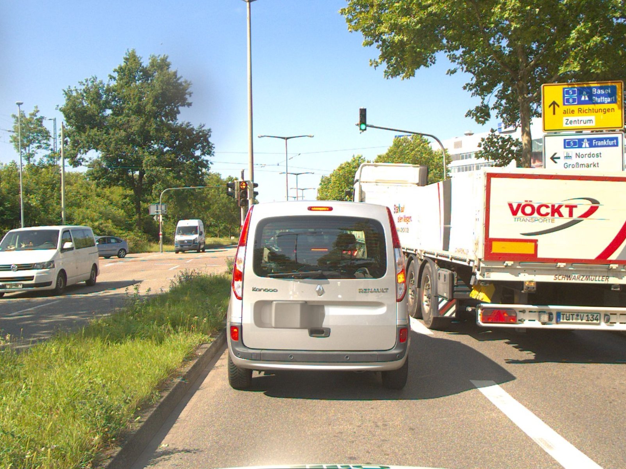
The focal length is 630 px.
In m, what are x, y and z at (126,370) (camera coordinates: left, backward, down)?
(1.69, -5.69, 1.17)

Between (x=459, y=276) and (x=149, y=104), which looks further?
(x=149, y=104)

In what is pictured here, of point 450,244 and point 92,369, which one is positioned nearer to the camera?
point 92,369

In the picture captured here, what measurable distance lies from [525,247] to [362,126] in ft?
57.6

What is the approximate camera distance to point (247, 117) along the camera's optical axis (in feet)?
79.2

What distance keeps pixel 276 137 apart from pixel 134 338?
53874 millimetres

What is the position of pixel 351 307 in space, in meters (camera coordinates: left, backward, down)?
(-0.35, -5.72, 0.63)

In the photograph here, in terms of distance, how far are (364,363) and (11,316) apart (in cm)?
973

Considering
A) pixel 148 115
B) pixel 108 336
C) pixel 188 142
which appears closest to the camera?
pixel 108 336

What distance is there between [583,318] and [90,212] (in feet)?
164

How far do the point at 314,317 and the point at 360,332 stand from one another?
1.42 feet

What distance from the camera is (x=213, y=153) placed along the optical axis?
7510cm

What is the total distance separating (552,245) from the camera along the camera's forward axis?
7.50 metres

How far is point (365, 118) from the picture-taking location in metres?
24.2

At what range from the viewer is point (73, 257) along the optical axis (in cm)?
1834

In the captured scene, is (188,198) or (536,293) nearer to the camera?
(536,293)

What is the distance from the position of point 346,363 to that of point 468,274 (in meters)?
3.70

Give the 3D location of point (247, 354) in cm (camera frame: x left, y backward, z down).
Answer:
(58, -566, 102)

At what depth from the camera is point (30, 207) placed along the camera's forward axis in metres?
46.2

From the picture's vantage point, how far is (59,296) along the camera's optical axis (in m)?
16.8

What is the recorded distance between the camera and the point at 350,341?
568 centimetres

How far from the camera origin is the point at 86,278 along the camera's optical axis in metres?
19.4

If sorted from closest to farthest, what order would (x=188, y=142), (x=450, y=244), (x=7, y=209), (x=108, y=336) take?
(x=108, y=336) < (x=450, y=244) < (x=7, y=209) < (x=188, y=142)
